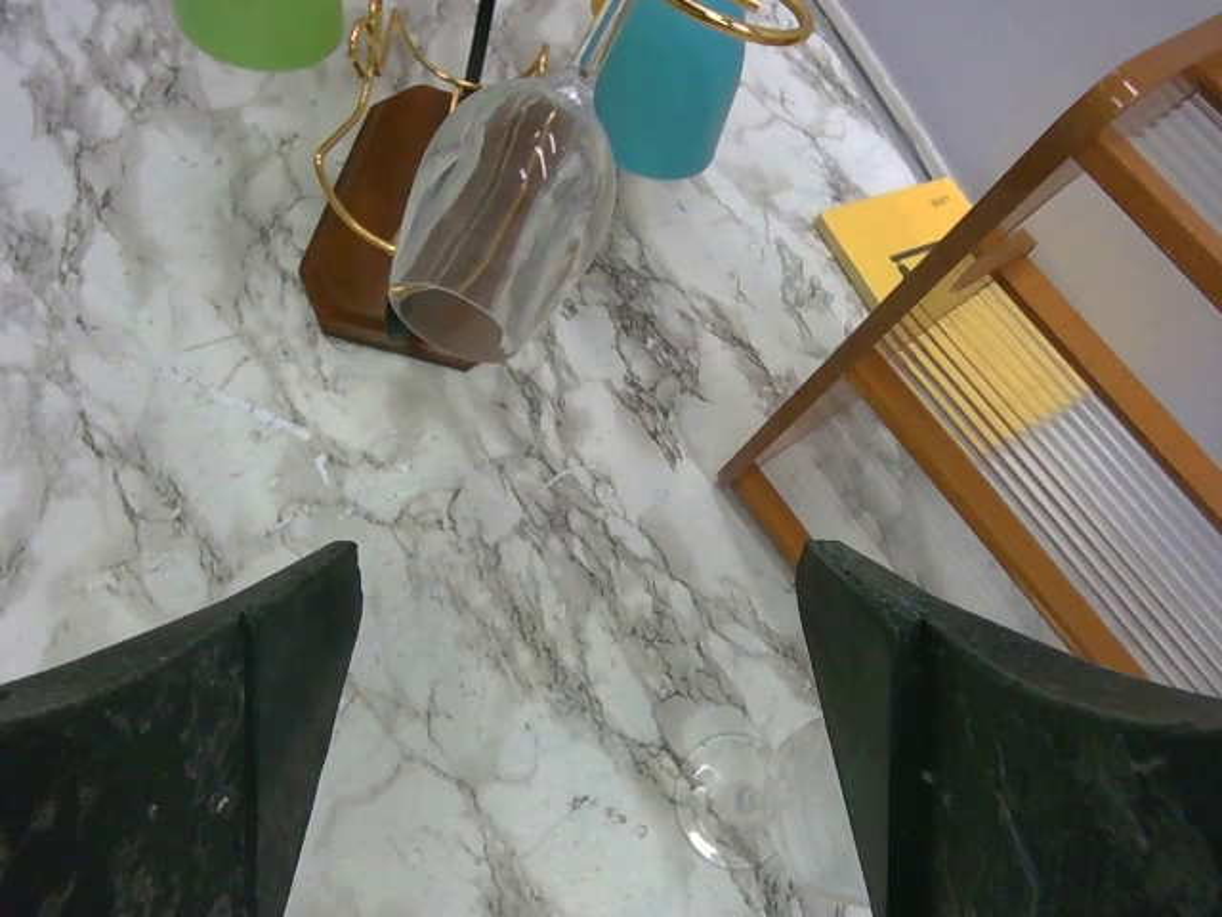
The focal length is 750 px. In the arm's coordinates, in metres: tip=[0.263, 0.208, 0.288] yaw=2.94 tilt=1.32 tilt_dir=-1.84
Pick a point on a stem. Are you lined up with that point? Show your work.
Stem: pixel (596, 37)
Spot straight below the gripper: (464, 714)
Offset right in the picture ≈ 0.009 m
Offset up in the picture ≈ 0.182 m
Picture right, in the arm's axes = (cos(yaw), sin(yaw)) = (cos(2.94), sin(2.94)) = (-0.980, 0.200)
Picture up, in the arm's axes = (-sin(yaw), cos(yaw)) = (-0.200, -0.980)
Move = offset right × picture right + offset up × picture up = 0.009 × (-0.980, 0.200) + 0.182 × (-0.200, -0.980) = (-0.045, -0.177) m
Goal = tip + move = (0.263, 0.208) + (-0.045, -0.177) = (0.218, 0.031) m
Distance to move = √((-0.045)² + (-0.177)²) = 0.183 m
Lined up (within 0.02 m)? 0.183 ≥ 0.02, so no
